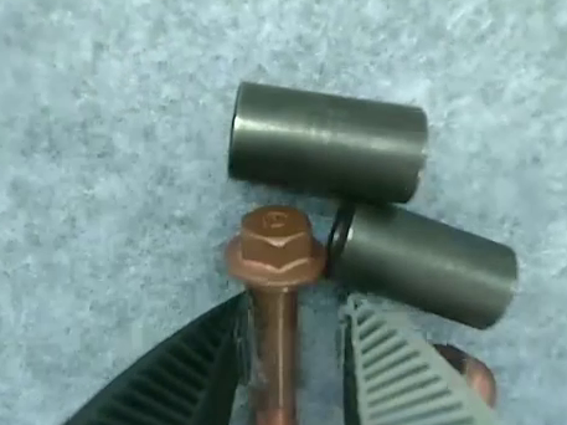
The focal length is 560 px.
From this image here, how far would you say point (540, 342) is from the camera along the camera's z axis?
128mm

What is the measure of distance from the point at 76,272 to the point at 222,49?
5.9 cm

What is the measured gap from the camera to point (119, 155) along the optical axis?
11.6cm

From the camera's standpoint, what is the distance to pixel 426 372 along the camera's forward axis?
9.9 cm

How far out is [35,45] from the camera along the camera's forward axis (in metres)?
0.11

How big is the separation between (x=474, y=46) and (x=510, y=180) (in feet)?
0.09

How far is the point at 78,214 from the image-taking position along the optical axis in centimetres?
12.0

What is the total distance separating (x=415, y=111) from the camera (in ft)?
0.33

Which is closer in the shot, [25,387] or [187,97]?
[187,97]

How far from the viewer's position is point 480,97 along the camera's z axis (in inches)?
4.36

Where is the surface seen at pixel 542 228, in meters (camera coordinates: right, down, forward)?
(0.054, 0.003, 0.119)

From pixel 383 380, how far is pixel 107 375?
0.07 metres

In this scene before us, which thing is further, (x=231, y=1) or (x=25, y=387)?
(x=25, y=387)

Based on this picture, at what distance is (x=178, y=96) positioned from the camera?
112 millimetres

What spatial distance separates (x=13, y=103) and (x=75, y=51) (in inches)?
0.68

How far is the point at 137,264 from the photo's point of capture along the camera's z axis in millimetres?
124

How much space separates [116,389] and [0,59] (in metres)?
0.07

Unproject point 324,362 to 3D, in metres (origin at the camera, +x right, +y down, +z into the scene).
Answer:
(0.010, 0.035, 0.131)

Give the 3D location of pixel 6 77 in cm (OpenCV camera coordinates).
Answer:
(-5.5, -2.7, 11.1)

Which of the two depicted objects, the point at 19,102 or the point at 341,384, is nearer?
the point at 19,102

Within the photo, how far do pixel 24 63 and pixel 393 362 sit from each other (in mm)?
91
